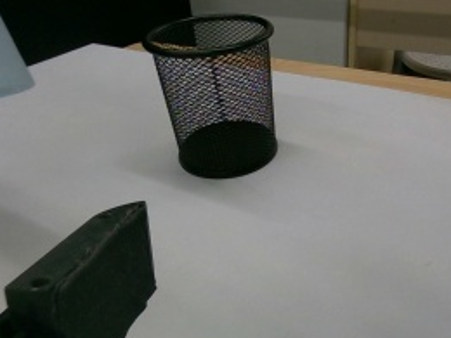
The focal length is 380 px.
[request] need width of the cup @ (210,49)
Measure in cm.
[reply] 7.5
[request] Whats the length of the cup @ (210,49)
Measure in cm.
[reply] 12.6
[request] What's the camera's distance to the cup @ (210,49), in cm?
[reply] 22.9
